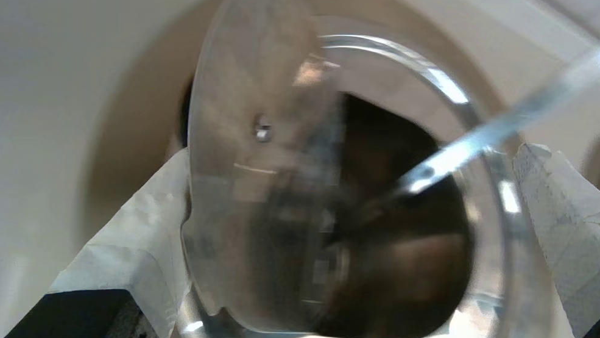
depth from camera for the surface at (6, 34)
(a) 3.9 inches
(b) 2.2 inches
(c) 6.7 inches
(c)
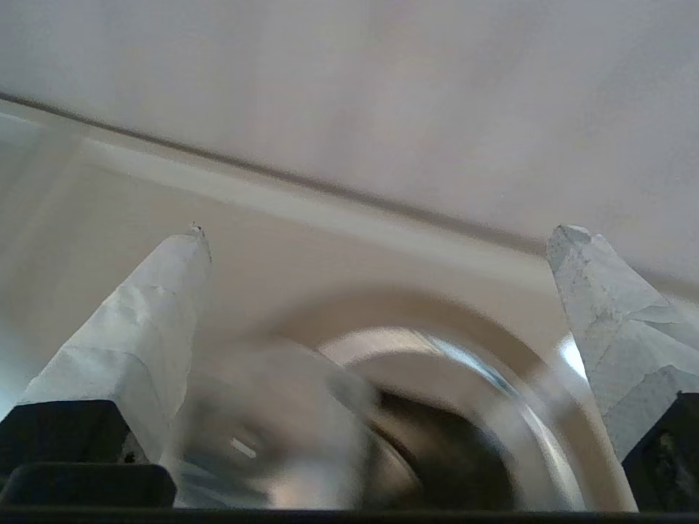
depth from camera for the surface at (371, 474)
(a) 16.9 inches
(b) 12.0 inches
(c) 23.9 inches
(b)
